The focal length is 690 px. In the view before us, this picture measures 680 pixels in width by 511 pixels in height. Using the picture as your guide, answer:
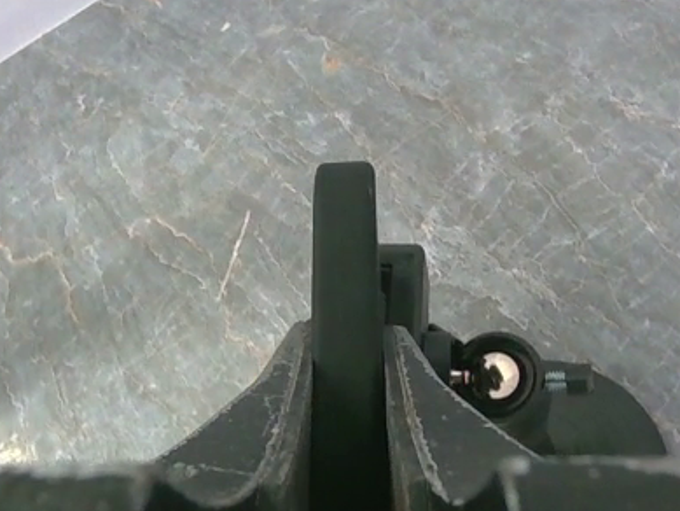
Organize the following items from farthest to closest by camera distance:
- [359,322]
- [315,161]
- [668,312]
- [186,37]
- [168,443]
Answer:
[186,37] > [315,161] > [168,443] > [668,312] > [359,322]

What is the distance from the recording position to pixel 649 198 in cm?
38.4

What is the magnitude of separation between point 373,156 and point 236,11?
0.225 metres

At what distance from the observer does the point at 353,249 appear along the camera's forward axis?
0.133 m

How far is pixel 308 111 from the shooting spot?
0.513 m

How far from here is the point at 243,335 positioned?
0.444 m

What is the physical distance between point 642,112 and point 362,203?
0.335 metres

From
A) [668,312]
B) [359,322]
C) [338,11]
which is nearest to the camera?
[359,322]

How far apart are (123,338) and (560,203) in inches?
12.00

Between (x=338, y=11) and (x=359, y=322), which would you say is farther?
(x=338, y=11)

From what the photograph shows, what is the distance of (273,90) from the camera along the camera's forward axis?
0.537 metres

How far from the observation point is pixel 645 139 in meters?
0.401

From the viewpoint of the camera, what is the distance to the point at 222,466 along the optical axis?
0.259 ft

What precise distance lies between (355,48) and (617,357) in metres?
0.305

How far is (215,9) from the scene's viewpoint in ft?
2.007

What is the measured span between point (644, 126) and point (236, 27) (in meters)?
0.350

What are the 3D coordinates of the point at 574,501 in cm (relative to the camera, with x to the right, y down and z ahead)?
(1.1, 1.2, 3.3)

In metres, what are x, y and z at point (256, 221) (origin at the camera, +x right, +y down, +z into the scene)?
(-0.059, -0.024, 0.483)

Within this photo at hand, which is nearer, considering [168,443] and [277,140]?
[168,443]

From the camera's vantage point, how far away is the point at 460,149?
44.7cm

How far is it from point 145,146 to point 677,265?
1.332ft

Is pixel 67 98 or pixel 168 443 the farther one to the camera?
pixel 67 98

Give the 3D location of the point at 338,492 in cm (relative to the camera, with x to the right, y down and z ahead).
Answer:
(0.0, 3.8, 11.0)
